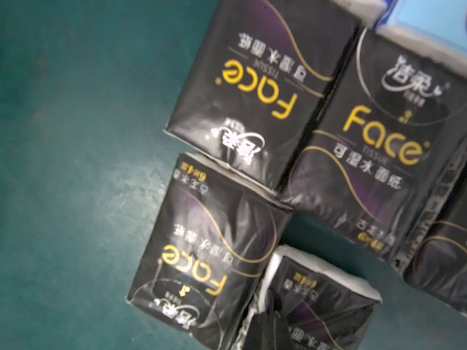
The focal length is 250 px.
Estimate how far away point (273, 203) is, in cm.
9.2
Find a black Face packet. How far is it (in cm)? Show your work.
Pixel: (218, 227)
Opposite edges: (169, 325), (239, 178)
Span in pixels = √((239 - 169)² + (325 - 178)²) = 163 px
Real span ≈ 6.1 cm
Depth = focal length × real span / span in pixels = 250 × 6.1 / 163 = 9.4 cm
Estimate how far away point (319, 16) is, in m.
0.08
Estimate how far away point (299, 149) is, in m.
0.09
